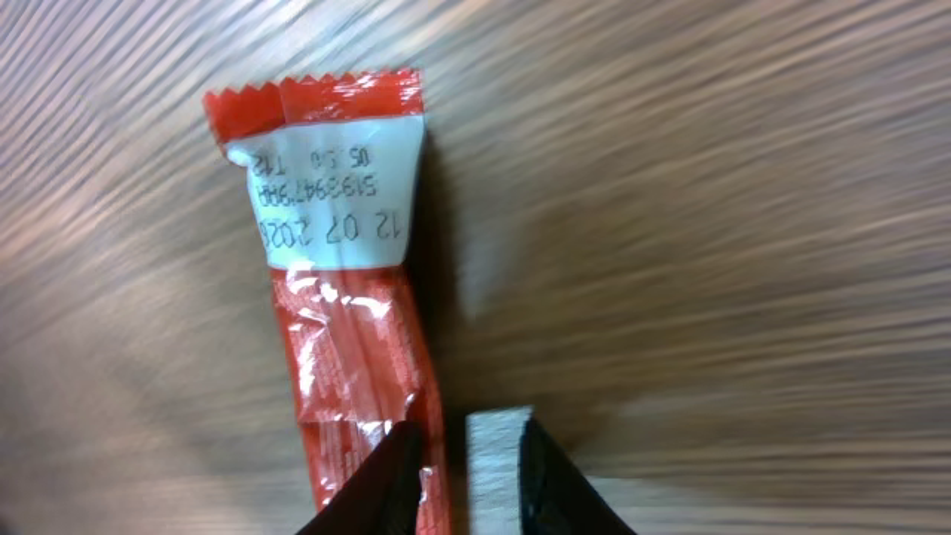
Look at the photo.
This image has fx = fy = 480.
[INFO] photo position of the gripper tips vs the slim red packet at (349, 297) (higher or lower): lower
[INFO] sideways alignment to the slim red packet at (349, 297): left: 2.2 centimeters
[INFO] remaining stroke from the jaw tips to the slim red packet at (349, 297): 0.6 centimeters
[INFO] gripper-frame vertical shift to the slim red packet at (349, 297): up: 2.9 centimeters
